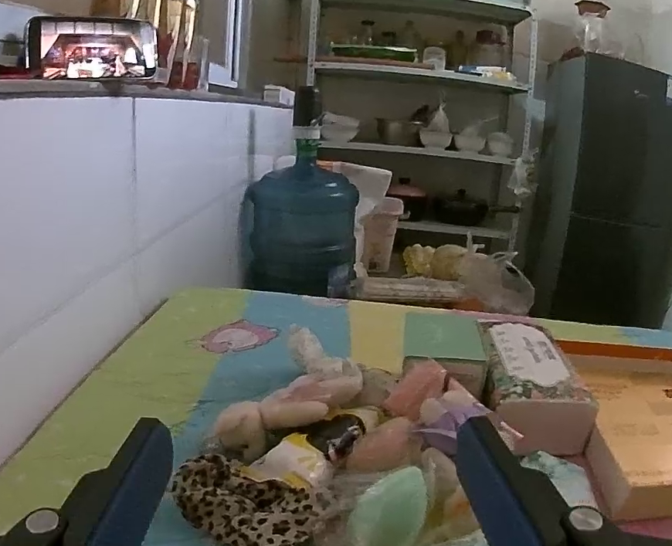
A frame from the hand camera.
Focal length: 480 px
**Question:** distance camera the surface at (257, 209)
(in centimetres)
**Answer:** 112.1

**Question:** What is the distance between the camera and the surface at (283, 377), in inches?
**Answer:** 16.9

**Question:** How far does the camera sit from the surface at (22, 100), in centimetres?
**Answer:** 29.0

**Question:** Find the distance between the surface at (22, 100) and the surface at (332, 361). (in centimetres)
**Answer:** 32.2

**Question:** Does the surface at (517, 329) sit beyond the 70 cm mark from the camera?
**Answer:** nope

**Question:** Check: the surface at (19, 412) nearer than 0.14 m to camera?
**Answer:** nope

